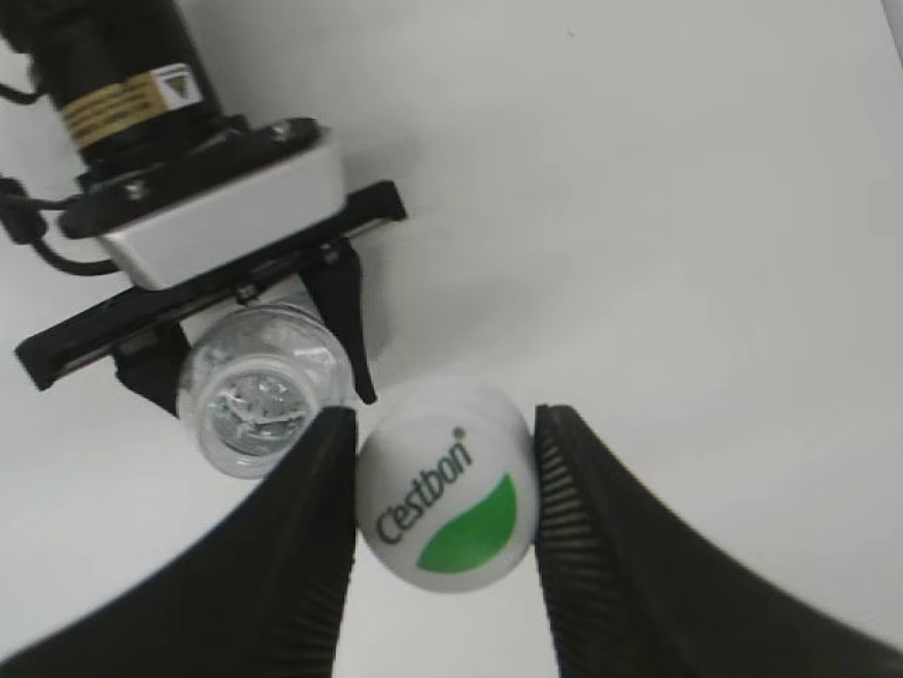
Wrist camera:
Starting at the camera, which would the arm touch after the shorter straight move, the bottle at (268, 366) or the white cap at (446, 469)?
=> the white cap
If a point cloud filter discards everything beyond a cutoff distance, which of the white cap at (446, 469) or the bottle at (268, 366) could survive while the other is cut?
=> the white cap
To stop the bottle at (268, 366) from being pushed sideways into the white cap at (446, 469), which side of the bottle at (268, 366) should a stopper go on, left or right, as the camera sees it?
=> right
